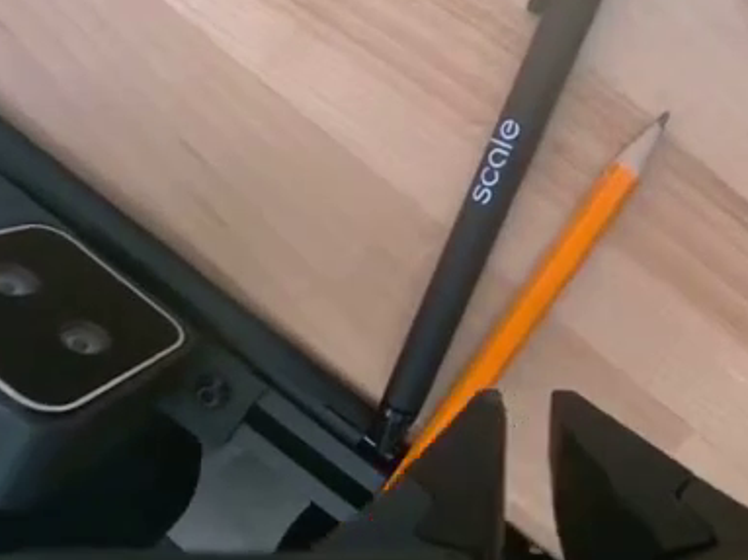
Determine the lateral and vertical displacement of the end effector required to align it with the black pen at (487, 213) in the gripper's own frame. left: 6 mm; up: 27 mm
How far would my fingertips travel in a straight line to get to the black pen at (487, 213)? 47 mm
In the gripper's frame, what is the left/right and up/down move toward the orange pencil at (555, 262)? right: 9 mm; up: 17 mm
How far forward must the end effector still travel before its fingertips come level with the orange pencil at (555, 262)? 36 mm
